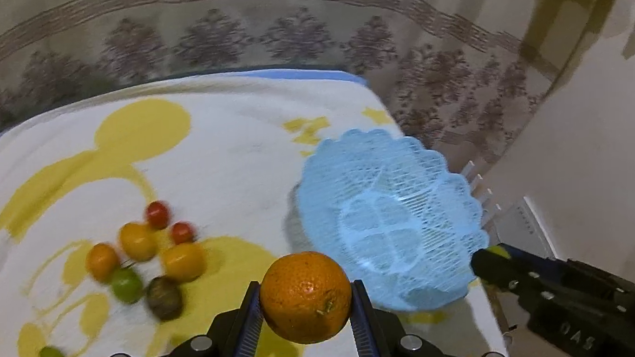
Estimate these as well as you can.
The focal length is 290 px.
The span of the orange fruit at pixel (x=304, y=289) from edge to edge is 3.6 cm.
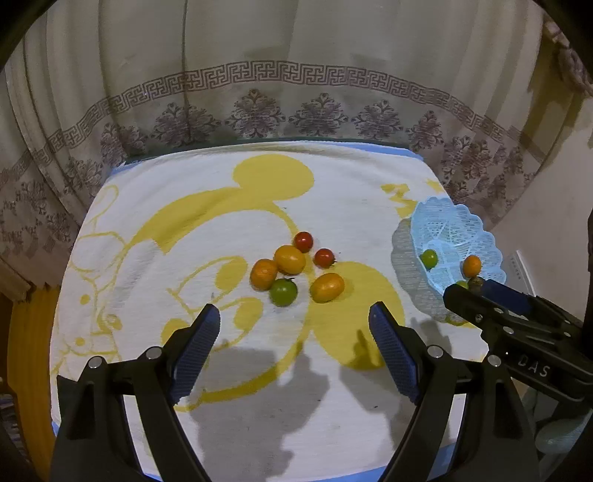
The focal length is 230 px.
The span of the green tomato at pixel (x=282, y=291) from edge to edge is 3.4 cm.
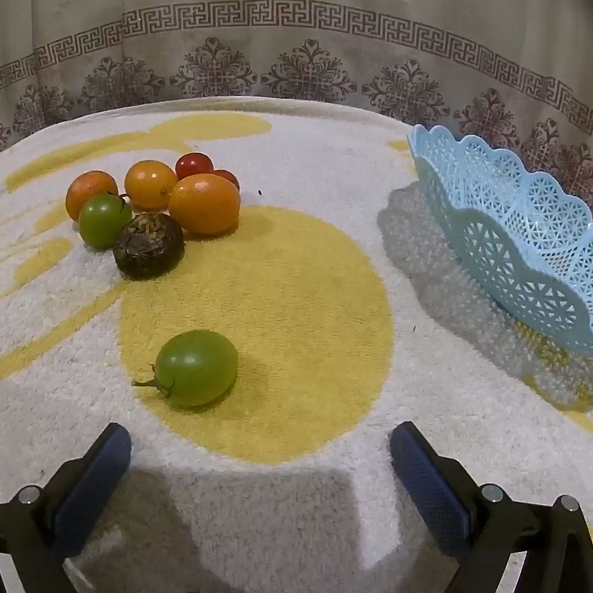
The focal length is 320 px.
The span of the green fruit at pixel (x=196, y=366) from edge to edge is 2.6 cm.
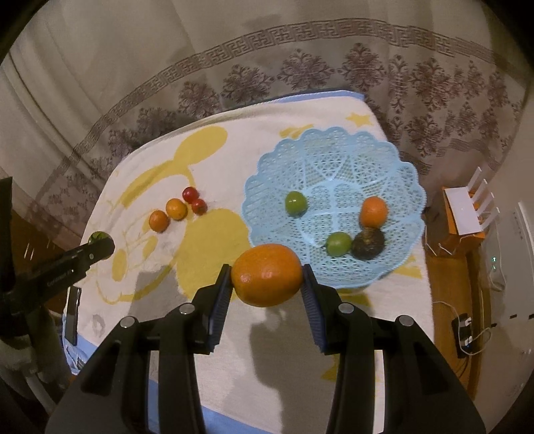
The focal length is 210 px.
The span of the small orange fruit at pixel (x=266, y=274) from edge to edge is 3.8 cm.
